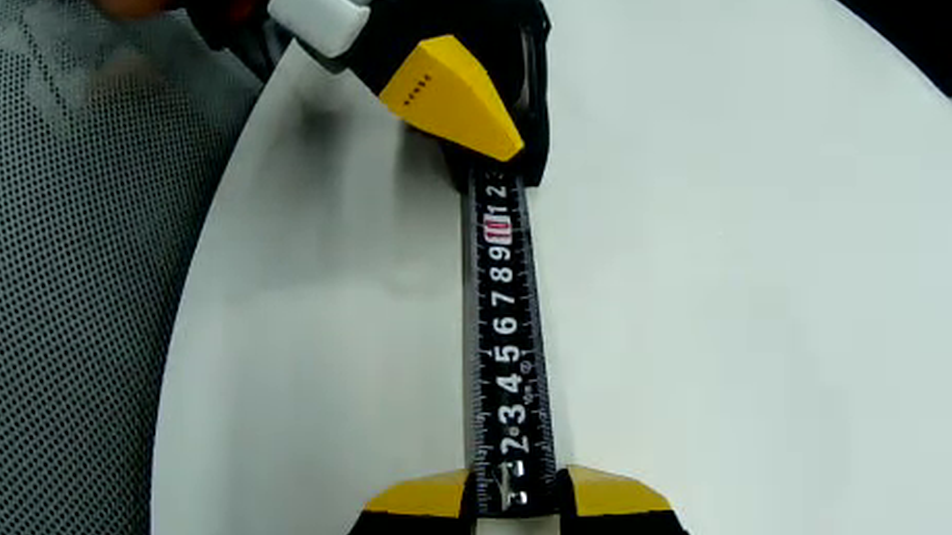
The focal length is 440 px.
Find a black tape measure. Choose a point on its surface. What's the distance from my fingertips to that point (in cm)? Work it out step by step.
Where the fingertips would meet: at (517, 465), depth ≈ 12.5 cm
Black tape measure: at (513, 451), depth ≈ 11.5 cm
Forward = object depth − fingertip depth = 11.5 − 12.5 = -1.0 cm
Right of the fingertips ≈ -0.1 cm
Down from the fingertips ≈ -1.0 cm
Distance = √(forward² + right² + down²) = √((-1.0)² + (-0.1)² + (-1.0)²) = 1.4 cm
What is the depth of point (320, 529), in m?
0.116
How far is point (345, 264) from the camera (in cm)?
17.1
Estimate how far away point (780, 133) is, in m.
0.201
